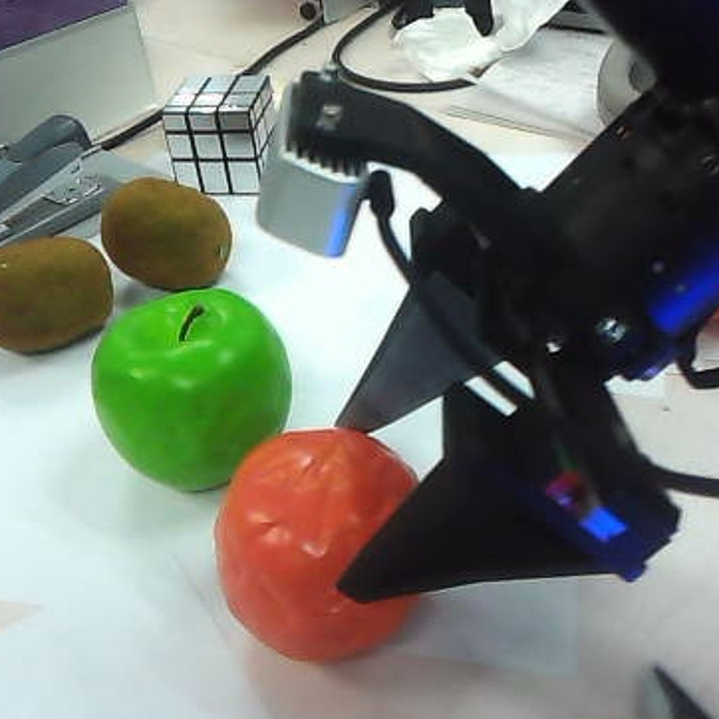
fingertip plane to the apple at (189, 374):
8.8 inches
